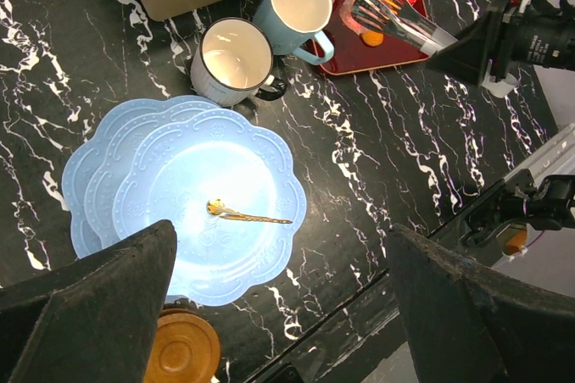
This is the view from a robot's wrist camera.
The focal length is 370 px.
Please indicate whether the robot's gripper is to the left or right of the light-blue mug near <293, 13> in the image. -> Left
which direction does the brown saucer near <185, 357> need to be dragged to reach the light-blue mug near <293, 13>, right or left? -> Right
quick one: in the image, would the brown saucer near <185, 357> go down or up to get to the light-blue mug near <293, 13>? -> Up
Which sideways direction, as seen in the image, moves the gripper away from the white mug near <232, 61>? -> Right
